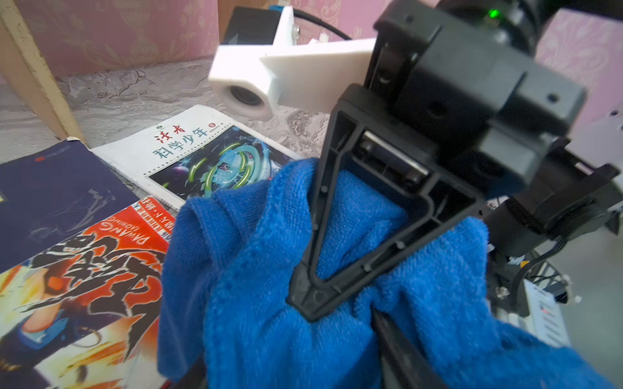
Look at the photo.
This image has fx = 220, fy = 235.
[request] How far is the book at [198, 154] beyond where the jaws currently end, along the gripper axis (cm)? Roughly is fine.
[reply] 25
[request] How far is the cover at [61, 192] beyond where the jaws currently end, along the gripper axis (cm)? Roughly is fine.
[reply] 14
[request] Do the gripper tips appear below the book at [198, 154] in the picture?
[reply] yes
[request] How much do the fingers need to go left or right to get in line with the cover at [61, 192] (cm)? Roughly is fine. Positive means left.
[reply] 26
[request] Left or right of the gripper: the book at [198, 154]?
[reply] left
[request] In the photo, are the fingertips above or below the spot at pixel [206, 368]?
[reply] above
